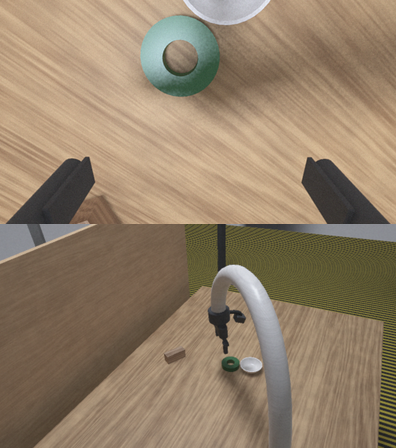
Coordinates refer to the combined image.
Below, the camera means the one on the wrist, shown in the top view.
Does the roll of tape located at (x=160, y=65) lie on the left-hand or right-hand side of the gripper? left
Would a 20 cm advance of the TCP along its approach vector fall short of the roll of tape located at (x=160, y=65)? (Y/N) N
